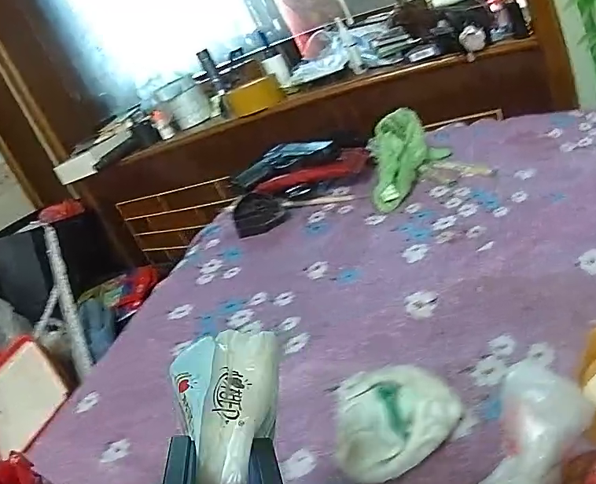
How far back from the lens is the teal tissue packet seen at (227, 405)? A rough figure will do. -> 11 centimetres.
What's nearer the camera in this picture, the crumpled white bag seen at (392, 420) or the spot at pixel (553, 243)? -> The crumpled white bag seen at (392, 420).
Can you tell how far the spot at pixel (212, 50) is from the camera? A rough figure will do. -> 109 centimetres.
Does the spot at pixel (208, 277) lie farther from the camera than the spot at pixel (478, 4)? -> No.
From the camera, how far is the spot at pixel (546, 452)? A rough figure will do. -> 18 centimetres.
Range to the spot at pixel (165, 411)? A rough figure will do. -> 36 centimetres.
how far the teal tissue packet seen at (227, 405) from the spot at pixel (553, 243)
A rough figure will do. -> 35 centimetres.
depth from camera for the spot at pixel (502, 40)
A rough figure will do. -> 73 centimetres.
